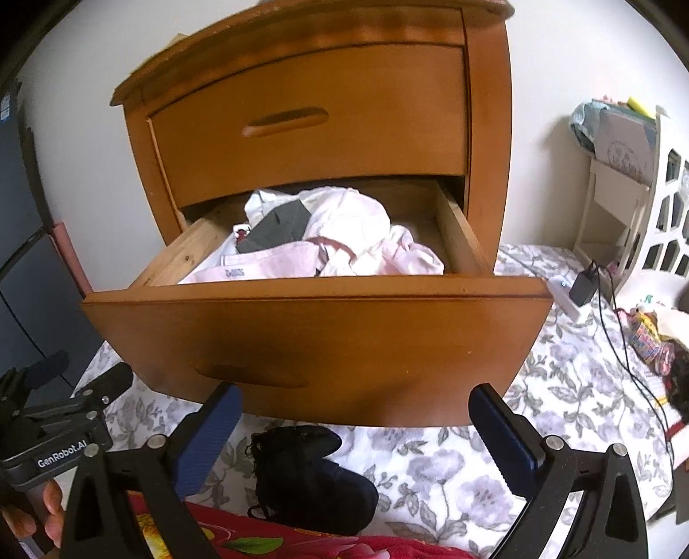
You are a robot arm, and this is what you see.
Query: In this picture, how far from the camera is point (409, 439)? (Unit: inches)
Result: 11.7 in.
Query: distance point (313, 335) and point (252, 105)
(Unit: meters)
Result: My estimate is 0.260 m.
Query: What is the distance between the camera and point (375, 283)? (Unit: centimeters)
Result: 12.8 cm, roughly.
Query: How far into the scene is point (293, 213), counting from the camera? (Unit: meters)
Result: Approximately 0.255 m.
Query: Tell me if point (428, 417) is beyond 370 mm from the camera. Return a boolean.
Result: False
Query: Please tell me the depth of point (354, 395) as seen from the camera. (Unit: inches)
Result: Roughly 7.0 in from the viewpoint.
